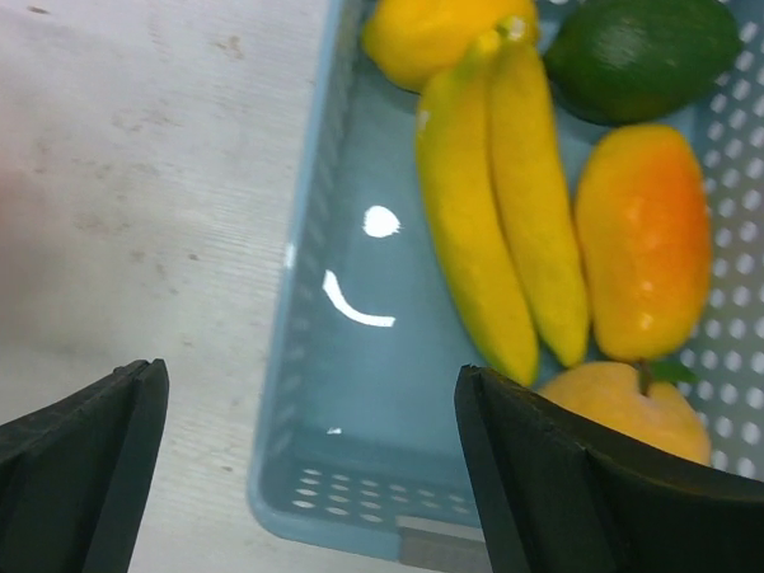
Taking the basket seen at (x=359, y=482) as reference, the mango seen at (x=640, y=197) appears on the right side in the photo.
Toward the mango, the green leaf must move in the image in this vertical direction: up.
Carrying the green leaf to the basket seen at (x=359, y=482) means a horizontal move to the left in the frame.
